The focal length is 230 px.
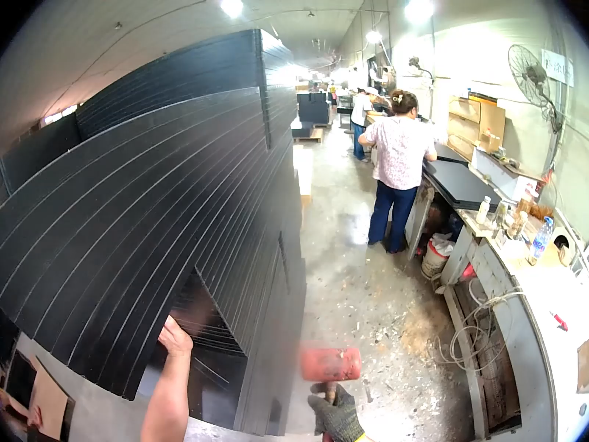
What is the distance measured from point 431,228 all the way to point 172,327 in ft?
7.118

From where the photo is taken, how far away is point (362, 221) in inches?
92.08

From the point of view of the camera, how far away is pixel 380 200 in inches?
70.38

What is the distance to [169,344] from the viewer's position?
0.335 metres

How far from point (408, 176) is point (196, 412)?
5.699ft

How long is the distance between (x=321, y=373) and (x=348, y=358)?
5.3 centimetres

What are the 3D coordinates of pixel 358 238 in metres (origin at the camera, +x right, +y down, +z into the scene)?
(0.626, 0.165, 2.136)

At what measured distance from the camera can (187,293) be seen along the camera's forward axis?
1.240ft

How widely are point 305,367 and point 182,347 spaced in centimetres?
23.2

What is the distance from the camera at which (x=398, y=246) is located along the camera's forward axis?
6.231ft

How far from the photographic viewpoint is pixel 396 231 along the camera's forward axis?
6.110 ft

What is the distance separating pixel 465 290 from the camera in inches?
50.65

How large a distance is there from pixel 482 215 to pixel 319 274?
1334 millimetres

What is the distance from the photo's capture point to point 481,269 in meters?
0.993

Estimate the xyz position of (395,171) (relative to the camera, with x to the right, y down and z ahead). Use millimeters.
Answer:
(738, -371, 1511)

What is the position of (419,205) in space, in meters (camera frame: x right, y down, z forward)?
(1.013, -0.135, 1.633)

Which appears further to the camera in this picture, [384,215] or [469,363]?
[384,215]

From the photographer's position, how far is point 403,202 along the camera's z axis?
5.524 feet

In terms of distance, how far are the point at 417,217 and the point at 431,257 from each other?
0.357m
